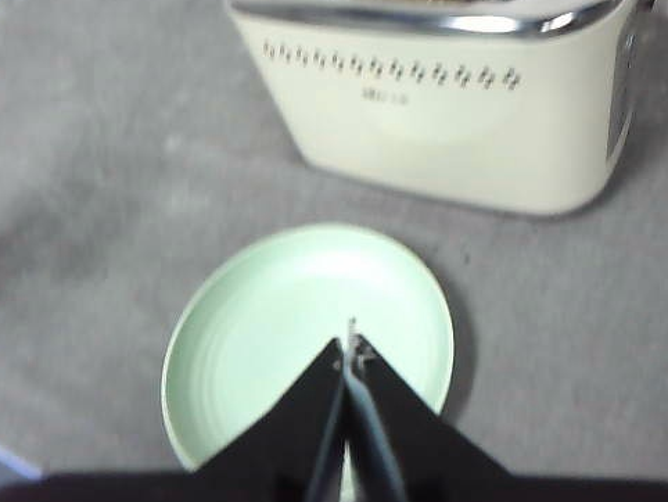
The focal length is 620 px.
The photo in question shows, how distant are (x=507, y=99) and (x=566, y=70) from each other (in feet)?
0.114

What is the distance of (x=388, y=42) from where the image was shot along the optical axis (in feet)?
1.122

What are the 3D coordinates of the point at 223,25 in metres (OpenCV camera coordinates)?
(-0.121, -0.248, 0.686)

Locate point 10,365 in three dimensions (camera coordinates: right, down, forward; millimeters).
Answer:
(-256, 91, 508)

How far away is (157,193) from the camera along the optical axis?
1.871 feet

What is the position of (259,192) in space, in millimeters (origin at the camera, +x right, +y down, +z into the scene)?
(-64, -51, 537)

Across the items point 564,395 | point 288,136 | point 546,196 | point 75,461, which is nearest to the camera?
point 564,395

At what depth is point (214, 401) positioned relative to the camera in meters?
0.431

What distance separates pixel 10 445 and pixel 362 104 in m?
0.353

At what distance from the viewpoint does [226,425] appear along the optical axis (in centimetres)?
42.0

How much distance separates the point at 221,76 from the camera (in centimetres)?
63.9

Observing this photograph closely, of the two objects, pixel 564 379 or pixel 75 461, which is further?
pixel 75 461

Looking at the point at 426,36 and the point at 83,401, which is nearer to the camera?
the point at 426,36

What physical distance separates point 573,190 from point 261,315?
23.1cm

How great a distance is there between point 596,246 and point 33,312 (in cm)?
44.5

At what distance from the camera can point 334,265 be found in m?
0.453

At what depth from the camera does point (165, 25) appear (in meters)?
0.718

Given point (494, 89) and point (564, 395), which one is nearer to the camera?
point (494, 89)

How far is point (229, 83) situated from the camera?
628 mm

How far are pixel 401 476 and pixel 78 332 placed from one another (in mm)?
478

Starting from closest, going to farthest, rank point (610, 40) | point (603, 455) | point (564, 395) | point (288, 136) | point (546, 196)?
1. point (610, 40)
2. point (603, 455)
3. point (564, 395)
4. point (546, 196)
5. point (288, 136)

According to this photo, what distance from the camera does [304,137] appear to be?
18.83 inches

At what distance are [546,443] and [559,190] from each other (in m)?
0.157
